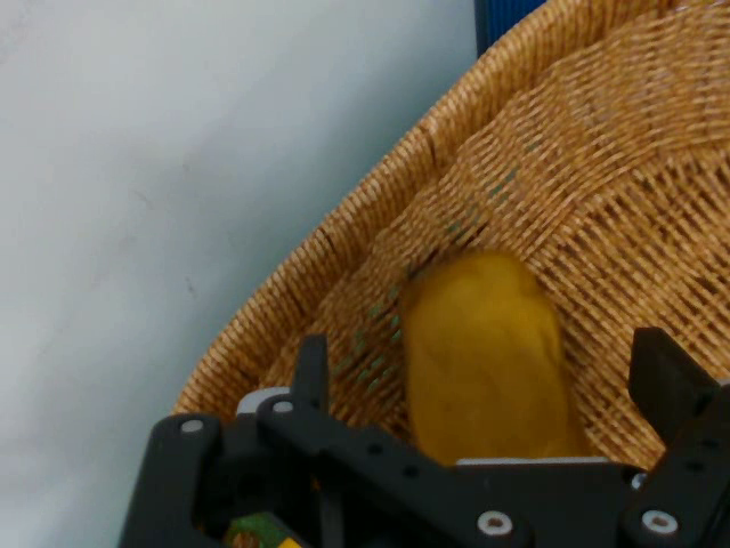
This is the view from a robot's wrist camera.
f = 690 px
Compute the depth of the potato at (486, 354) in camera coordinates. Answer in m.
0.217 m
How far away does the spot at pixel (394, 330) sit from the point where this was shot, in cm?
25.8 cm
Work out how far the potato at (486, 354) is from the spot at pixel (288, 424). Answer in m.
0.103 m
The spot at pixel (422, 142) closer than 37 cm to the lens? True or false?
true
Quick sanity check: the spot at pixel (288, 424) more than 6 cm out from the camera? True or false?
true
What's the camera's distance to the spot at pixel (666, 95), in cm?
26.5 cm
